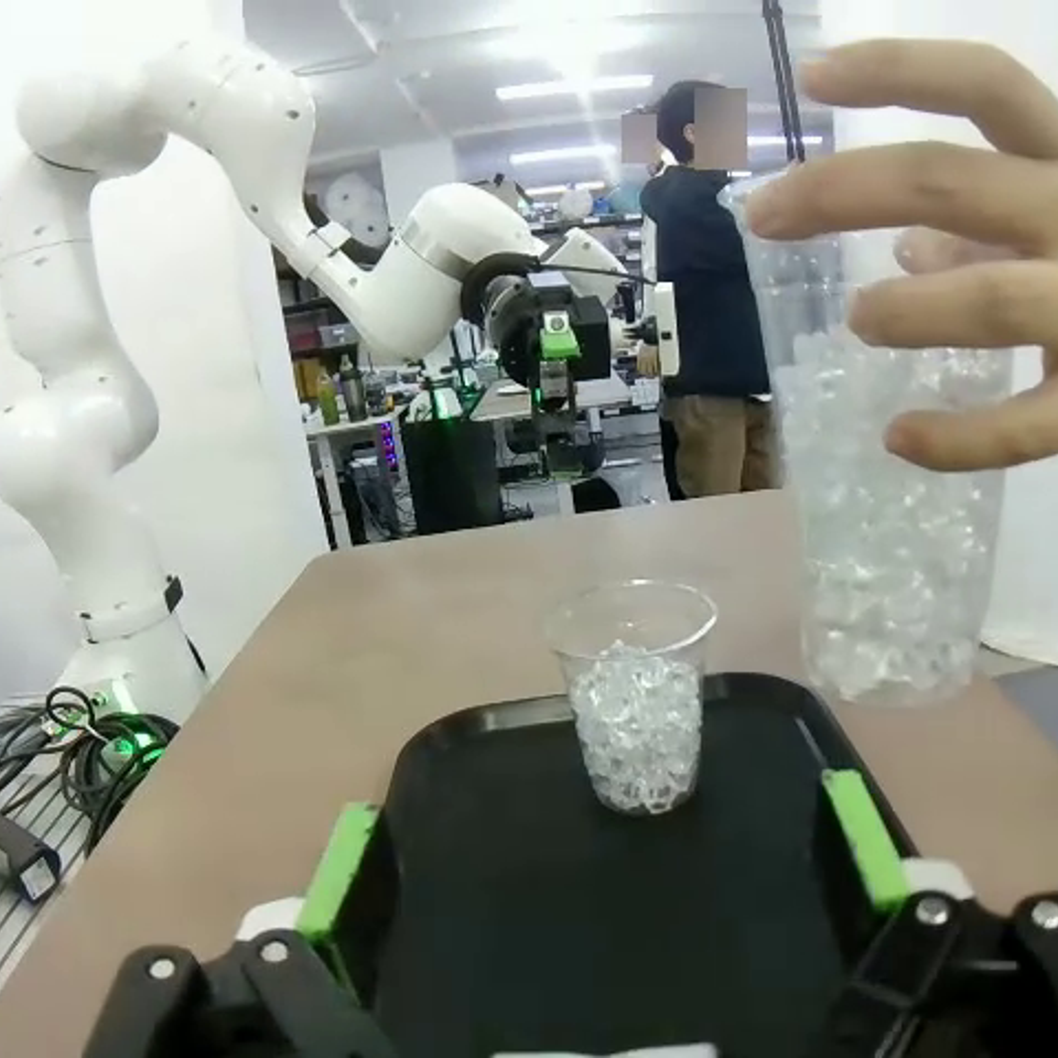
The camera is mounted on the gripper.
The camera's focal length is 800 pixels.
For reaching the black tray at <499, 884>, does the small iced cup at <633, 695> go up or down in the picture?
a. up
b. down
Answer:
b.
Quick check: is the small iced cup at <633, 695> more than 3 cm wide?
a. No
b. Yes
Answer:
b.
